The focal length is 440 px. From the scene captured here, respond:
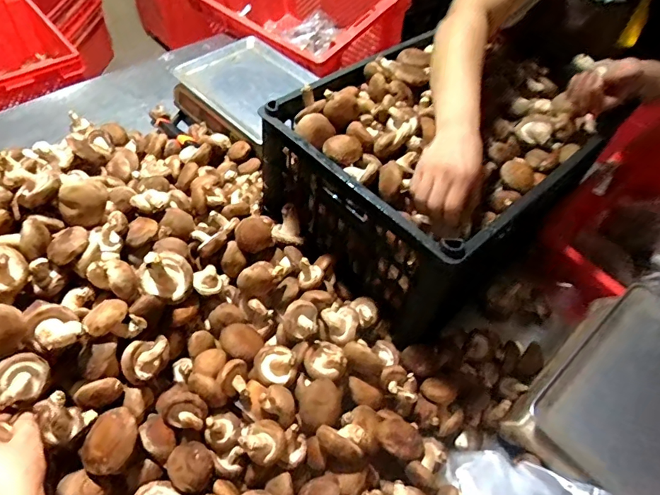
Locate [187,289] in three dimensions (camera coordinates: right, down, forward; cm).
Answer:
(-19.6, 5.8, 60.4)

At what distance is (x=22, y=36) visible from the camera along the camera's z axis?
1.64 m

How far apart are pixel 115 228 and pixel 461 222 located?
0.46 m

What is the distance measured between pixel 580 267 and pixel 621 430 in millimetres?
305

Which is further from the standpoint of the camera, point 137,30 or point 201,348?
point 137,30

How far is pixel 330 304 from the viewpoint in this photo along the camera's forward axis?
645 millimetres

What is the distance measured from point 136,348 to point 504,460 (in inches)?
19.73

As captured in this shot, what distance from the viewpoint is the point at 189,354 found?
0.60 metres

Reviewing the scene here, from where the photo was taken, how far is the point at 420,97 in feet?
2.35

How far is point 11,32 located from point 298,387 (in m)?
1.81

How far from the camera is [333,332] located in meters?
0.64

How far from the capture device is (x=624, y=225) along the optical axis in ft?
3.18

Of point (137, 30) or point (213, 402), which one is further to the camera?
point (137, 30)

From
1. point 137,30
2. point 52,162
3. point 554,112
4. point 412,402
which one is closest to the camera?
point 412,402

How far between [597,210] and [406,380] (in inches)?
24.25

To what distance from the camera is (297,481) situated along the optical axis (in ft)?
1.84

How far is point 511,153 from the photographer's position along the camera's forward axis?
672 millimetres

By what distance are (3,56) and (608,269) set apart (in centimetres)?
209.1

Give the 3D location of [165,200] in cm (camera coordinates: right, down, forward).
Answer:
(-24.8, -7.1, 66.5)

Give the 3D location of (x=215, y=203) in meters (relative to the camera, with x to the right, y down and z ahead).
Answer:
(-0.183, -0.071, 0.704)

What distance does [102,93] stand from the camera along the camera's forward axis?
100.0 cm

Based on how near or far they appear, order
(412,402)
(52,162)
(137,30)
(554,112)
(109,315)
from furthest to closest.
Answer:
(137,30)
(554,112)
(52,162)
(412,402)
(109,315)

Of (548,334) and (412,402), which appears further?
(548,334)
